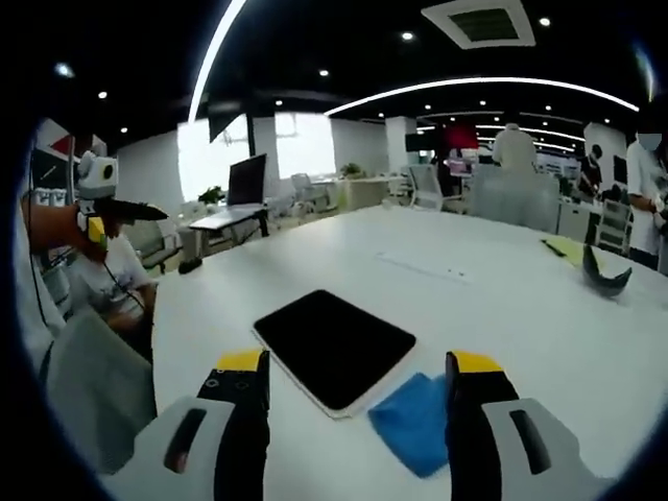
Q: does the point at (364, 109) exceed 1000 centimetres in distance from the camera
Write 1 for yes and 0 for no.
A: 0
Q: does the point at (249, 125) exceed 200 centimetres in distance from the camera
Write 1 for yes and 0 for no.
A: 0
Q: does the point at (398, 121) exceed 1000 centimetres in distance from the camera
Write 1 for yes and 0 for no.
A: 0
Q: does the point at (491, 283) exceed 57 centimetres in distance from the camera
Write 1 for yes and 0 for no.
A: 0
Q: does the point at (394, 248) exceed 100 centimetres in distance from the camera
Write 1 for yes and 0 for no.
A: 0
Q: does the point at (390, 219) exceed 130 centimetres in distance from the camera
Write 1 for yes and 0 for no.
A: 0
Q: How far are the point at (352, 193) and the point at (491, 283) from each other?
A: 375.1 centimetres
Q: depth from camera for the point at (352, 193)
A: 393.9 centimetres
